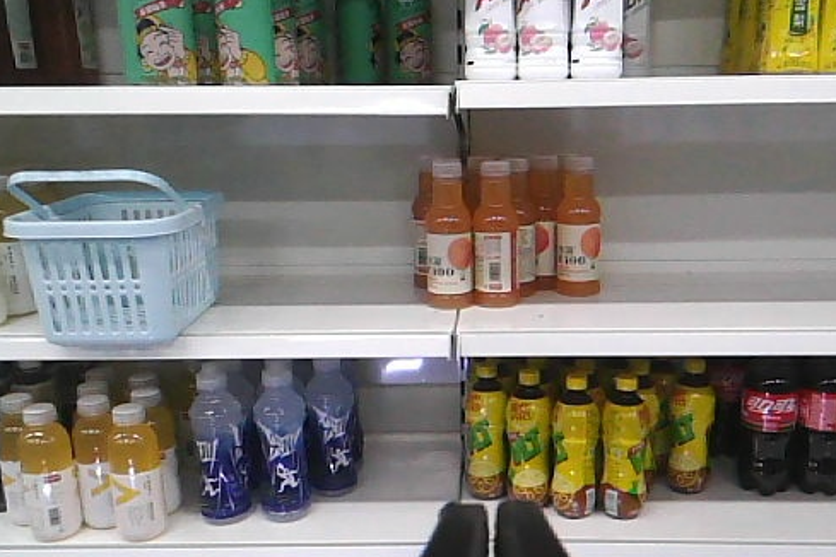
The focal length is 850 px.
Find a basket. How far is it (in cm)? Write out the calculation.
Pixel: (122, 263)
Edge pixels: (24, 257), (216, 257)
Size in the image = 216 - 24 = 192 px
Physical size ≈ 23.8 cm
Depth = focal length × physical size / size in the image = 850 × 23.8 / 192 = 105.4 cm
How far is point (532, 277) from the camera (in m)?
1.225
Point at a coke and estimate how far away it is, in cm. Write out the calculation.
Pixel: (768, 409)
Edge pixels: (743, 424), (794, 427)
Size in the image = √((794 - 743)² + (427 - 424)²) = 51 px
Physical size ≈ 7.1 cm
Depth = focal length × physical size / size in the image = 850 × 7.1 / 51 = 118.3 cm
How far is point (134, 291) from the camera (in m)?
0.977
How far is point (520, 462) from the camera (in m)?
1.197
